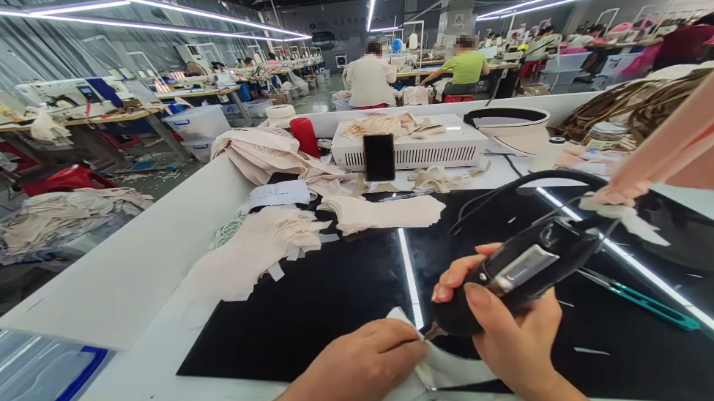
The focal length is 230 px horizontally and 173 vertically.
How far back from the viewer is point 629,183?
9.9 centimetres

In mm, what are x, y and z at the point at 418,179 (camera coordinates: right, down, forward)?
(152, -69, 565)

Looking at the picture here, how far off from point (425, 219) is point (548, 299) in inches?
10.77

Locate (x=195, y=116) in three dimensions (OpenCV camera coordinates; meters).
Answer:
(-1.510, -1.046, 2.018)

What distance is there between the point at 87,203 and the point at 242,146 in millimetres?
1346

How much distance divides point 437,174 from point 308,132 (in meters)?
0.402

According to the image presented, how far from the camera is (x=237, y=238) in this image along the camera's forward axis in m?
0.412

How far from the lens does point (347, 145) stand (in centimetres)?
58.8

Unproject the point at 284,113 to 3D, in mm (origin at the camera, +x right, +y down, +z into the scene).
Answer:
(-233, -370, 700)

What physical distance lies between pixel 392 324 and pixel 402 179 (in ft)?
1.388

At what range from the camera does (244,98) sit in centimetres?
309.9

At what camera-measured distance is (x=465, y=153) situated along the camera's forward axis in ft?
1.946

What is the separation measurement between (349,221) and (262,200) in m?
0.217

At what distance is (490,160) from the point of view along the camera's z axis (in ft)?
1.993

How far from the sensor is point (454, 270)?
0.200m

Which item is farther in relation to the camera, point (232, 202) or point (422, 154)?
point (422, 154)

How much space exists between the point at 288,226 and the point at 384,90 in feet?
8.682

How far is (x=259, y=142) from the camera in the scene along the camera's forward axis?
53.2 centimetres

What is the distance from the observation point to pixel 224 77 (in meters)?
2.733
